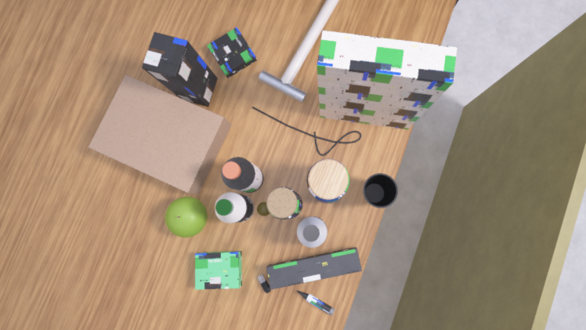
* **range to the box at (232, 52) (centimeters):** 85.7
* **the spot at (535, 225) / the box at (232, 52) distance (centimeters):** 70.6
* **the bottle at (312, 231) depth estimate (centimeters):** 68.6
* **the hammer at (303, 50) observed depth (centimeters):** 84.7
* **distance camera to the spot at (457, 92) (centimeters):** 155.5
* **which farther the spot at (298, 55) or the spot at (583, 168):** spot at (298, 55)
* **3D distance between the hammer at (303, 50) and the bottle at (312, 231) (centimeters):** 40.3
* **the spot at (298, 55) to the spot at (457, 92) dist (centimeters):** 96.8
